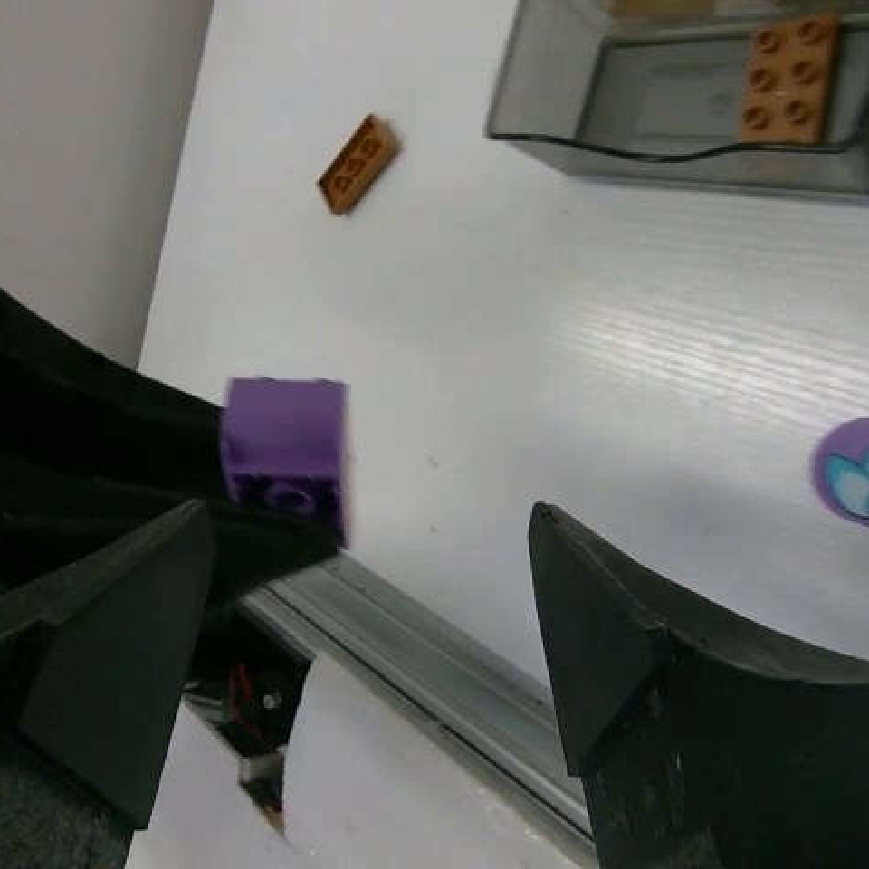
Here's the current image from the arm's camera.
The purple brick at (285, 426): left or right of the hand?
Left.
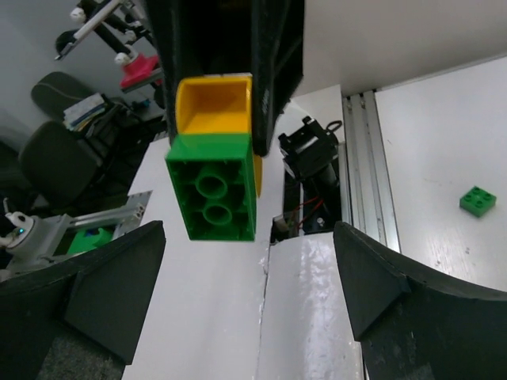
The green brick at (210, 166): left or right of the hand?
Left.
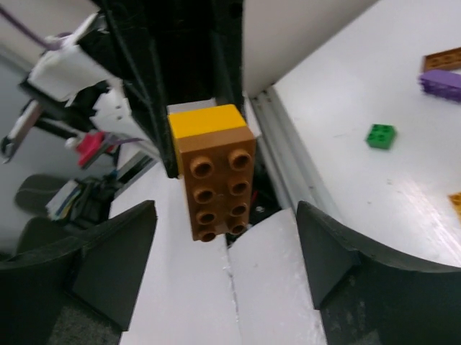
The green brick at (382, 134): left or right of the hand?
Right.
